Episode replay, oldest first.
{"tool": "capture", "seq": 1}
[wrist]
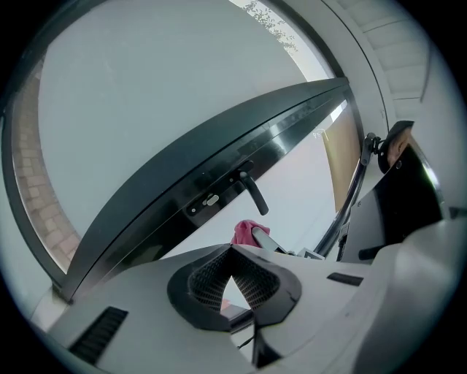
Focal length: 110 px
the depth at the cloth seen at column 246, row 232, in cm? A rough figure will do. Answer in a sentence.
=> It's 26 cm away.
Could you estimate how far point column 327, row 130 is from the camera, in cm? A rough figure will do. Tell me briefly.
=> Roughly 50 cm from the viewpoint.
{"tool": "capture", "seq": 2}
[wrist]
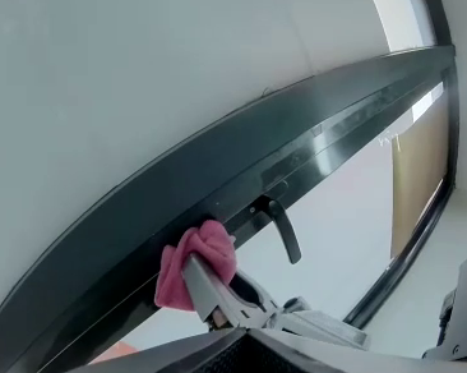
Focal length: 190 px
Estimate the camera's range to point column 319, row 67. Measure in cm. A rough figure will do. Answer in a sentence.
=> I'd say 34 cm.
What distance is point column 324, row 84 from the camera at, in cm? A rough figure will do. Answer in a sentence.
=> The depth is 33 cm.
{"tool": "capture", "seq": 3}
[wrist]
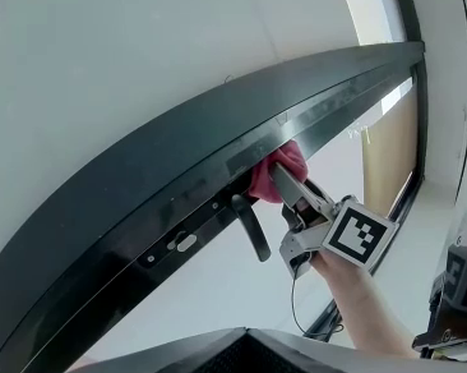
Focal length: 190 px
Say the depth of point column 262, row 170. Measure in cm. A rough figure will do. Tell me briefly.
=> Roughly 30 cm.
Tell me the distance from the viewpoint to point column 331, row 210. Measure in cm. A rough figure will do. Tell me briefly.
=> Approximately 24 cm.
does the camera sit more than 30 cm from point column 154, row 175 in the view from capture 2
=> No.
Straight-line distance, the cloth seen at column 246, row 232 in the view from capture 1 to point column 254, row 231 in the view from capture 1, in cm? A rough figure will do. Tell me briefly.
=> Just about 2 cm.
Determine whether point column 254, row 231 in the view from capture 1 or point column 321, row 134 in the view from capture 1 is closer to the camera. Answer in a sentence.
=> Point column 254, row 231 in the view from capture 1 is nearer the lens.
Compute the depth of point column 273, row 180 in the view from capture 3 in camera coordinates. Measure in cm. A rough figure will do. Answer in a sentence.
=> It's 29 cm away.
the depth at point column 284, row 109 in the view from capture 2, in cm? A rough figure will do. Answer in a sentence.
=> The depth is 30 cm.
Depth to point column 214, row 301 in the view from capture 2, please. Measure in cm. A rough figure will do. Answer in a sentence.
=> I'd estimate 16 cm.
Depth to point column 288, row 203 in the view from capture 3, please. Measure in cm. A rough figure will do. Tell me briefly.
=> Roughly 27 cm from the viewpoint.
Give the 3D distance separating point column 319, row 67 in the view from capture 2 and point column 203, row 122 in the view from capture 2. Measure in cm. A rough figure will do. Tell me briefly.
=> Best guess: 26 cm.
